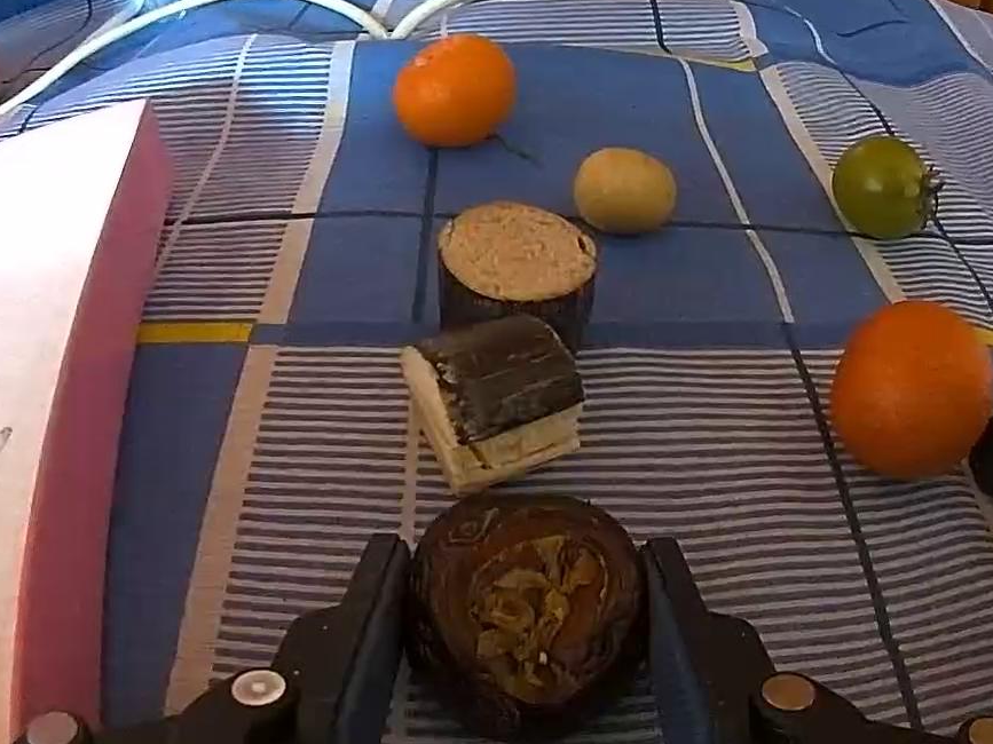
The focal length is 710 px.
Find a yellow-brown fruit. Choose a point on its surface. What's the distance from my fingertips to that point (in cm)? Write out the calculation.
Where the fingertips would meet: pixel (518, 553), depth ≈ 13.1 cm
Yellow-brown fruit: pixel (624, 191), depth ≈ 18.7 cm
Forward = object depth - fingertip depth = 18.7 - 13.1 = 5.6 cm
Right of the fingertips ≈ 2.9 cm
Down from the fingertips ≈ -8.4 cm
Straight-line distance = √(forward² + right² + down²) = √(5.6² + 2.9² + (-8.4)²) = 10.5 cm
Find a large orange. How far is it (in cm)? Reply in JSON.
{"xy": [913, 389], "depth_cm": 12.6}
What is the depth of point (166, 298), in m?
0.173
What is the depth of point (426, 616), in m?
0.103
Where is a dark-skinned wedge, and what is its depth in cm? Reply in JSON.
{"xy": [497, 398], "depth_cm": 11.9}
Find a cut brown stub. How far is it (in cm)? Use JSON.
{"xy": [519, 271], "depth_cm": 14.8}
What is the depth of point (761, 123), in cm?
24.5
